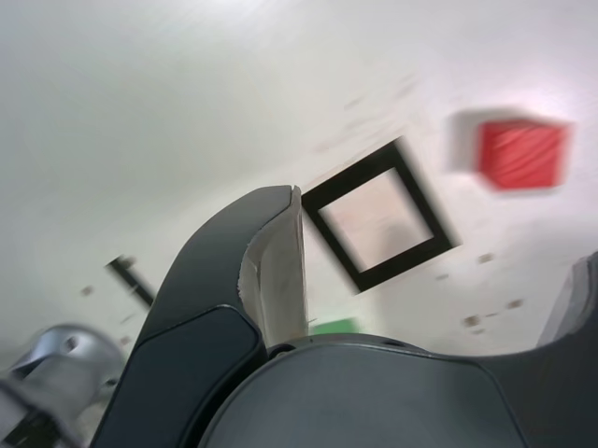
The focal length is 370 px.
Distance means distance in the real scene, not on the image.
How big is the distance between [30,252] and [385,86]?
36.3cm

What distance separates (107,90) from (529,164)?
1.060 feet

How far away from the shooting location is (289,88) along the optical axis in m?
0.27

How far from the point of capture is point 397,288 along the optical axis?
0.33 m

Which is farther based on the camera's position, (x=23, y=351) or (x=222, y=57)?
(x=23, y=351)

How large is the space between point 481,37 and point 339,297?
0.761 ft

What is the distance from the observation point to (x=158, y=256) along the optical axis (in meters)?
0.34

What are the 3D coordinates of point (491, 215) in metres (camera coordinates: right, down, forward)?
(0.157, -0.008, 0.292)

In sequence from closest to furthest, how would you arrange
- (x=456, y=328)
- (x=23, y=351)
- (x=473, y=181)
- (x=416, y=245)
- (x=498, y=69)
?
(x=498, y=69) < (x=473, y=181) < (x=416, y=245) < (x=456, y=328) < (x=23, y=351)

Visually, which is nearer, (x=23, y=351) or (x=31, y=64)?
(x=31, y=64)

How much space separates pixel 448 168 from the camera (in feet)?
0.92

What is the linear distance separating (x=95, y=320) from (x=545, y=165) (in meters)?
0.43

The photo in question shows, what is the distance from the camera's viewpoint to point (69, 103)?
0.29 m

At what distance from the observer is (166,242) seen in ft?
1.10

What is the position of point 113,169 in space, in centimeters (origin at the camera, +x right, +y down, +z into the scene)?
(-15.7, -4.7, 31.2)

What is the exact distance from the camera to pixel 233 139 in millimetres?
291

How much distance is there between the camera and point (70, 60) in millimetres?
280

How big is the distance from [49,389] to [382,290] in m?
0.33

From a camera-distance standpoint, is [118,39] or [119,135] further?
[119,135]

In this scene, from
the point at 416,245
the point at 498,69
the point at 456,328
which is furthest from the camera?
the point at 456,328

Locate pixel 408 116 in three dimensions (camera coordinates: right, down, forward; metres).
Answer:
(0.083, -0.080, 0.270)

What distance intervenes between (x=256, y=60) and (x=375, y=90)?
0.09 metres

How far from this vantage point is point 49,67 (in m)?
0.28
